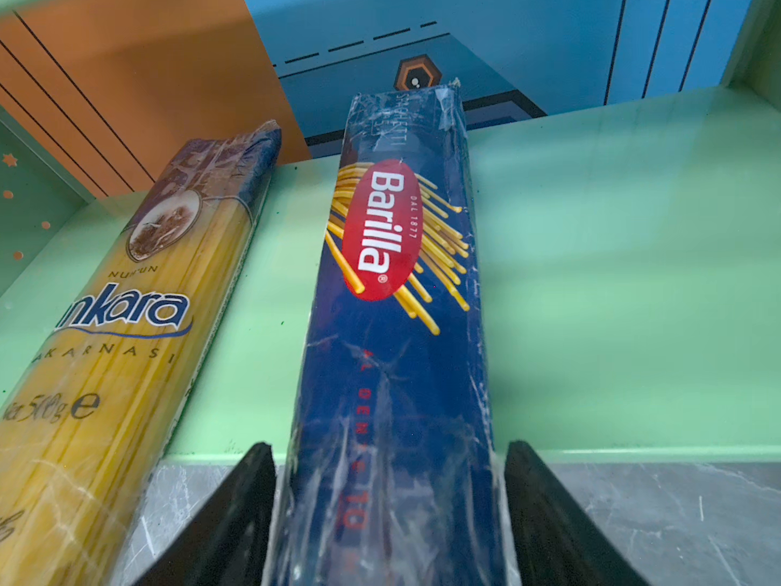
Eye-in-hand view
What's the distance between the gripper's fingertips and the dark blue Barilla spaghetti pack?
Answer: 0.3 inches
